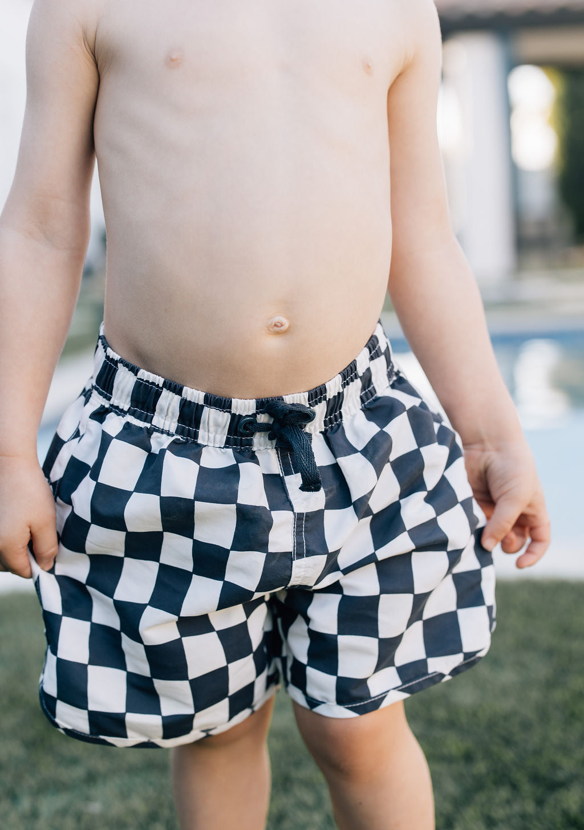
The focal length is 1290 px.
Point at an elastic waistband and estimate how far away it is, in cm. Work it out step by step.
Location: (231, 411)
Endpoints: (94, 393), (388, 386)
Size in pixels = sqrt((388 - 94)^2 + (393 - 386)^2) = 294 px
Physical size ≈ 19.3 cm
Depth = focal length * physical size / size in pixels = 1290 * 19.3 / 294 = 84.7 cm
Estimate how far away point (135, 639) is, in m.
0.837
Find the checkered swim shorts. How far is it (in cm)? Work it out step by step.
Location: (252, 553)
Endpoints: (36, 589), (485, 520)
Size in pixels = sqrt((485 - 36)^2 + (589 - 520)^2) = 454 px
Physical size ≈ 29.9 cm
Depth = focal length * physical size / size in pixels = 1290 * 29.9 / 454 = 85.0 cm
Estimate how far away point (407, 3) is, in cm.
89.3
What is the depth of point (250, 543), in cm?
81.3
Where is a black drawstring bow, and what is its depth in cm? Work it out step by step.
Location: (290, 436)
Endpoints: (267, 404), (321, 486)
Size in pixels = sqrt((321 - 267)^2 + (486 - 404)^2) = 98 px
Physical size ≈ 6.4 cm
Depth = focal length * physical size / size in pixels = 1290 * 6.4 / 98 = 84.2 cm
